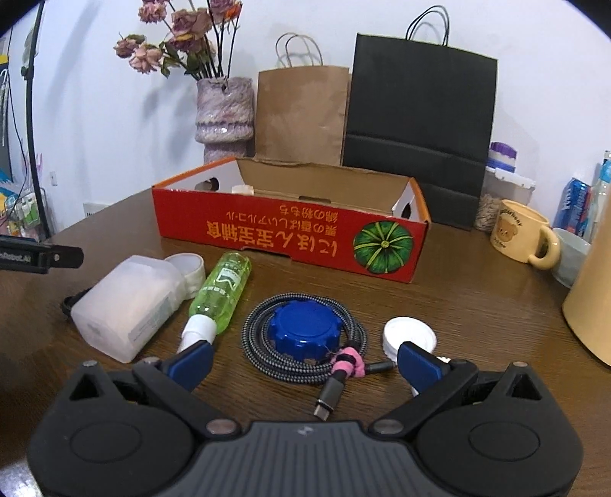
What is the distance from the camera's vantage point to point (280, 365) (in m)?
0.176

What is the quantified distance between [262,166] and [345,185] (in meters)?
0.157

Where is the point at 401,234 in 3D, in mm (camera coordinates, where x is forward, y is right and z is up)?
(260, 90, 40)

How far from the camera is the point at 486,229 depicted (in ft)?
1.475

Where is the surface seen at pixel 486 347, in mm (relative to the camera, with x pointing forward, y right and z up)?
(211, 160, -64)

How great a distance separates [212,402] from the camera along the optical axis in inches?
6.27

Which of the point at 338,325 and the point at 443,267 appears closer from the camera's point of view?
the point at 338,325

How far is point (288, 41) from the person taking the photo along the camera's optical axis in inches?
17.78

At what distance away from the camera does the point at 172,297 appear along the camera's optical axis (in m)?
0.209

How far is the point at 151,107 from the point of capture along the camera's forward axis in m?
0.662

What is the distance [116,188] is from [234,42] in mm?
707

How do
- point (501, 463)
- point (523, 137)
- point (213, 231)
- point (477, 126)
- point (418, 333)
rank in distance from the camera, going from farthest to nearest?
point (523, 137)
point (477, 126)
point (213, 231)
point (418, 333)
point (501, 463)

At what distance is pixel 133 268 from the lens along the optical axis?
21.2 centimetres

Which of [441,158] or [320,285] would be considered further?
[441,158]

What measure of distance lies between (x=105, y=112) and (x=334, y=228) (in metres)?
1.045

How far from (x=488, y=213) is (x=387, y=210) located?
0.197m

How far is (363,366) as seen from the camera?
0.178 m
